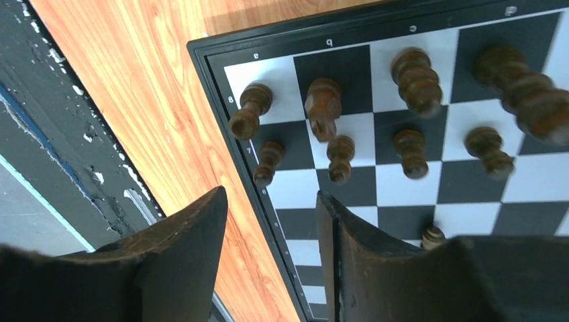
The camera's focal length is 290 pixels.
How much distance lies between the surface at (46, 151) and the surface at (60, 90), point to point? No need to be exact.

7 cm

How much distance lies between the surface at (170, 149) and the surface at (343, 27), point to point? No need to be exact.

15 cm

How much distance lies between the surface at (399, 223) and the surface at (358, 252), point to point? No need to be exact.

15 cm

